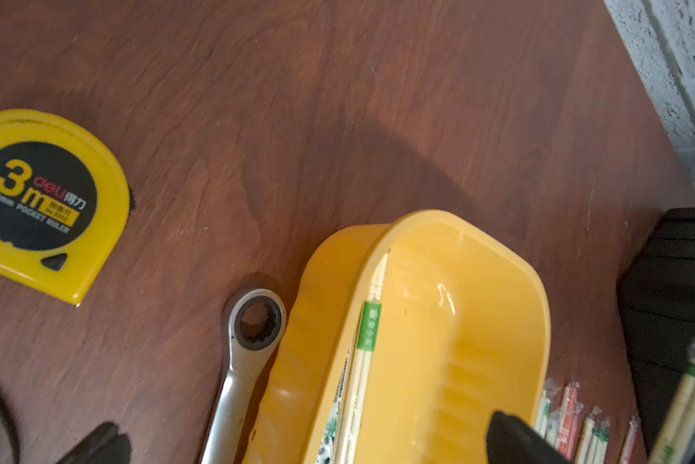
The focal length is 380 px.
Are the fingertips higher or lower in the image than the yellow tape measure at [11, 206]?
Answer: Lower
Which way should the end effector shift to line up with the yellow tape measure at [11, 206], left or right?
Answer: Left
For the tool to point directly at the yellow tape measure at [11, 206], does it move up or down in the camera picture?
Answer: Up
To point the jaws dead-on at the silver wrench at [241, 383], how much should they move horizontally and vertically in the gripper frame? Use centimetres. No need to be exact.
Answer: Left 4 centimeters, down 7 centimeters
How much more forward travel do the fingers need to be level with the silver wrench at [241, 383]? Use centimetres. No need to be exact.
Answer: 7 centimeters
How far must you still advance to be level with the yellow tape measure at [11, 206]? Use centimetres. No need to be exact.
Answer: 5 centimeters
